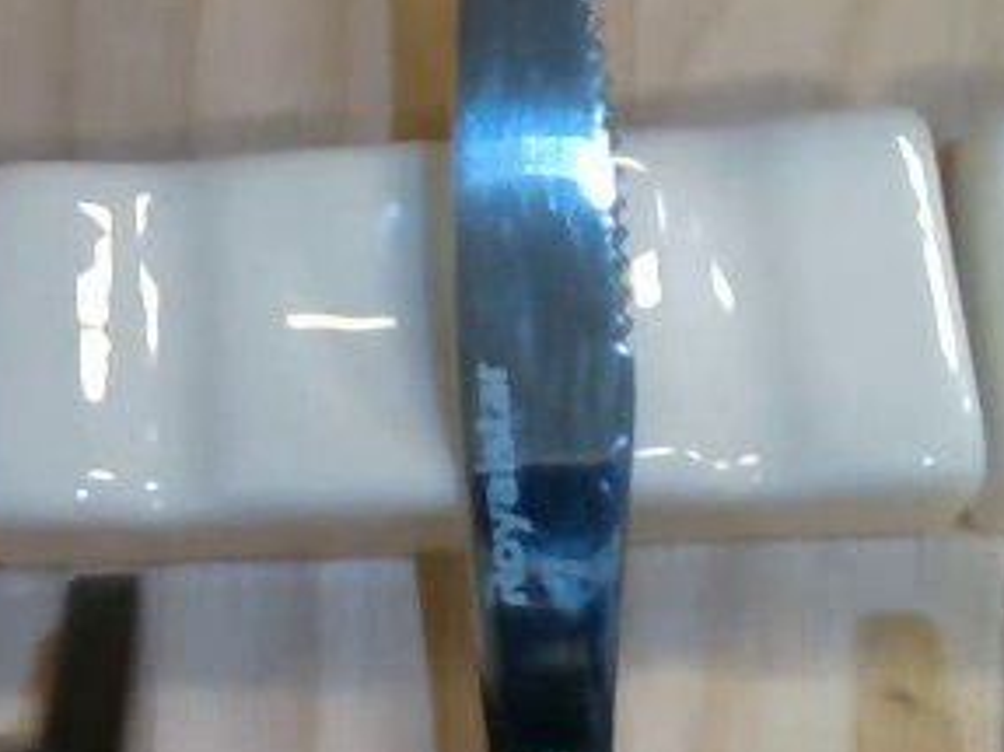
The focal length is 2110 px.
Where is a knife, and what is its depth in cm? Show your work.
Pixel: (547, 376)
Opposite edges: (456, 333), (627, 322)
Apparent size = sqrt((627 - 456)^2 + (333 - 322)^2) = 171 px
True size ≈ 1.7 cm
Distance from the camera = focal length * true size / apparent size = 2110 * 1.7 / 171 = 21.0 cm
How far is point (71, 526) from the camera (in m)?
0.225
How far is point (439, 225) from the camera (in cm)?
22.7
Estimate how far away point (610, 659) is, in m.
0.222
